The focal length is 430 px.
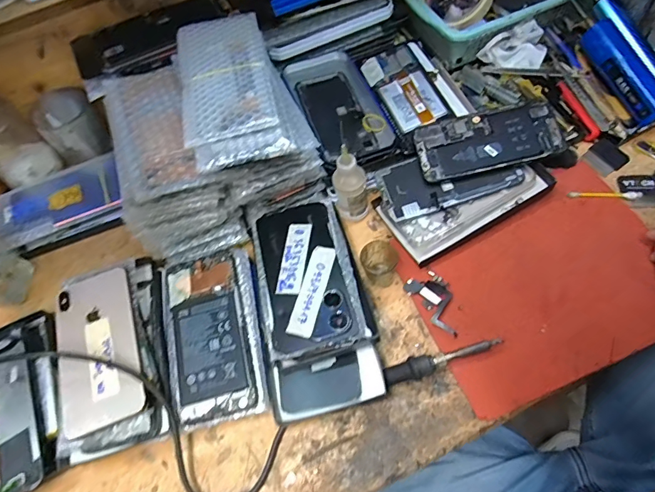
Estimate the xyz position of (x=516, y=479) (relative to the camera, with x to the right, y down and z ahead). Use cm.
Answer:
(22.0, 27.2, 49.0)

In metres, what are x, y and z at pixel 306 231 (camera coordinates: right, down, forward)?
(-0.021, -0.015, 0.443)

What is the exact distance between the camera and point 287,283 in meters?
0.41

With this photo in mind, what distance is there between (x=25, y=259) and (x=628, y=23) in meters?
0.76

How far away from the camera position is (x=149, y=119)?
436 millimetres

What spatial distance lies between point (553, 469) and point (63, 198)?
667 millimetres

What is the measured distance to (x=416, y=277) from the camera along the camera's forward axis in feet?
1.45

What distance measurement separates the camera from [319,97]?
535mm

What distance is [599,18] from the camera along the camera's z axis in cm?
50.0

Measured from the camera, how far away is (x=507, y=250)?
443 mm

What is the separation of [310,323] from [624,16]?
0.49m

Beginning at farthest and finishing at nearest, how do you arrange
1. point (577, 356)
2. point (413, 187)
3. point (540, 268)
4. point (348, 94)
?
point (348, 94)
point (413, 187)
point (540, 268)
point (577, 356)

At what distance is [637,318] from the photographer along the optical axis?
394 millimetres

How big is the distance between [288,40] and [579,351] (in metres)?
0.47

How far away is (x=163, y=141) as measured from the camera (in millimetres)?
419

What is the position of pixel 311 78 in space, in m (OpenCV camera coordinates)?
(-0.020, -0.216, 0.551)

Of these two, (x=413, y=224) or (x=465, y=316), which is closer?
(x=465, y=316)

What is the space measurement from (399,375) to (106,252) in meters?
0.37

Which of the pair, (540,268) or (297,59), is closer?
(540,268)

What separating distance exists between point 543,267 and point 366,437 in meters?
0.24

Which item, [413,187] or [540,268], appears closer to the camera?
[540,268]

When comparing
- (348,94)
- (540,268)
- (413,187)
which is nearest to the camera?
(540,268)

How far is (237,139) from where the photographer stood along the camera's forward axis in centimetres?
39.2
